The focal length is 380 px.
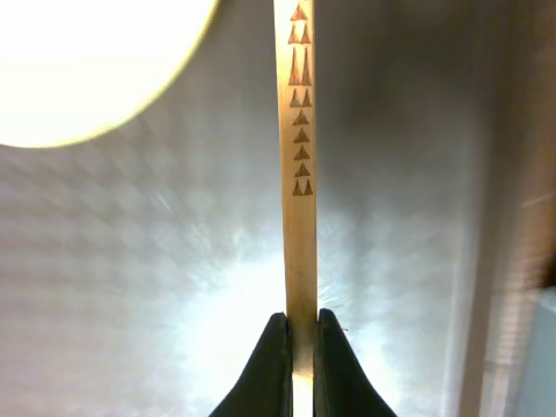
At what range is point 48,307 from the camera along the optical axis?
0.209 meters

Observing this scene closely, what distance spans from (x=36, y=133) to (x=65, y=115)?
19 mm

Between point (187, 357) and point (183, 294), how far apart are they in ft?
0.113

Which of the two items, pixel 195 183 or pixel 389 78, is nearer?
pixel 389 78

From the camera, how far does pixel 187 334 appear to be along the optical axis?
196 millimetres

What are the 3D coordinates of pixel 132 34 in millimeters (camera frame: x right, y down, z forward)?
(-67, -80, 175)

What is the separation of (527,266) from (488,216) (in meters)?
0.029

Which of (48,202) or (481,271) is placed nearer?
(481,271)

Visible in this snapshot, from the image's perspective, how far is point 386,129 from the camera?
0.529ft

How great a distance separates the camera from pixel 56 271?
0.671 feet

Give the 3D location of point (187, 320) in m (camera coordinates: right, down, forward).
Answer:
(-0.046, 0.057, 0.195)

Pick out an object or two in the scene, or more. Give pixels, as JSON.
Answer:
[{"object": "stick", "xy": [300, 151]}]

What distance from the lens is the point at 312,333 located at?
0.084 m

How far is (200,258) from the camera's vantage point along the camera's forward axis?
0.188 metres

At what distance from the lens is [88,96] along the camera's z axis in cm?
18.4

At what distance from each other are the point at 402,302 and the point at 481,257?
0.040 metres

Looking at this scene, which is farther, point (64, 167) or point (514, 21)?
point (64, 167)

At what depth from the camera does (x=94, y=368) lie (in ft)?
0.691
